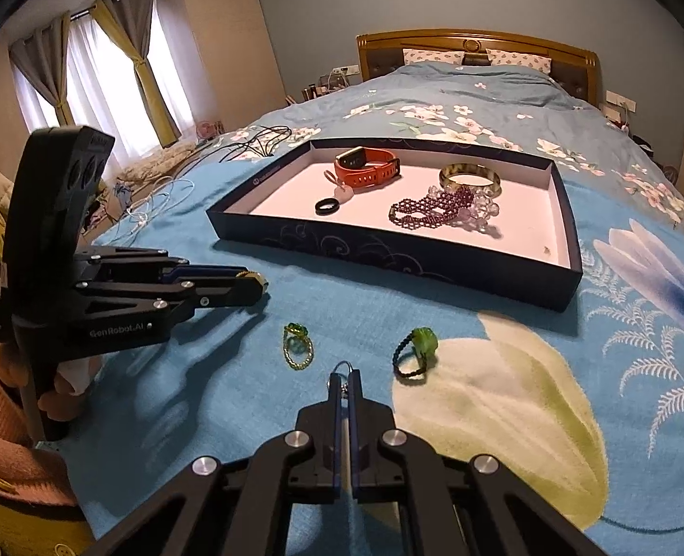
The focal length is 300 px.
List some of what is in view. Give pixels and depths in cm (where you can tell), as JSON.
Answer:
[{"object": "silver ring", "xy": [342, 367]}, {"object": "dark band", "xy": [415, 349]}, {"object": "dark blue tray", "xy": [388, 258], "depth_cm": 18.6}, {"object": "blue floral bedspread", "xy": [532, 409], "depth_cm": 10.5}]

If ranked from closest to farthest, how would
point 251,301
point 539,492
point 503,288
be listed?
point 539,492
point 503,288
point 251,301

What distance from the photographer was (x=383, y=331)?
0.515 feet

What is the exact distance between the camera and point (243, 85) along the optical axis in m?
2.195

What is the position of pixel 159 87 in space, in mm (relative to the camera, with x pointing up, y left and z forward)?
(1719, 1560, 1796)

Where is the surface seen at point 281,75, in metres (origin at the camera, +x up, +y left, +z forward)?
(2.095, 0.602, 2.455)

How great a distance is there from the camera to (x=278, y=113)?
3.972 ft

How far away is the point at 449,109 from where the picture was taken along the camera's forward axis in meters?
0.744

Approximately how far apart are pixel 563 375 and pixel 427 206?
167 millimetres

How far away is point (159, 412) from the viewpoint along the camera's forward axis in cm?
14.0

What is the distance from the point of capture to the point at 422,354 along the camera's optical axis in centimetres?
13.4

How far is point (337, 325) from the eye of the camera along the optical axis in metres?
0.166

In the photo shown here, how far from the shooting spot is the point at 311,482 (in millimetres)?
61

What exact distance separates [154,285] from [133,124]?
2679mm

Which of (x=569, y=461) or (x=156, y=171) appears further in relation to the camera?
(x=156, y=171)

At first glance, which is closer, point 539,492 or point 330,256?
point 539,492

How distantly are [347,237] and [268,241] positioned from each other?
0.078 metres

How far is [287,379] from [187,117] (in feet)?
9.677
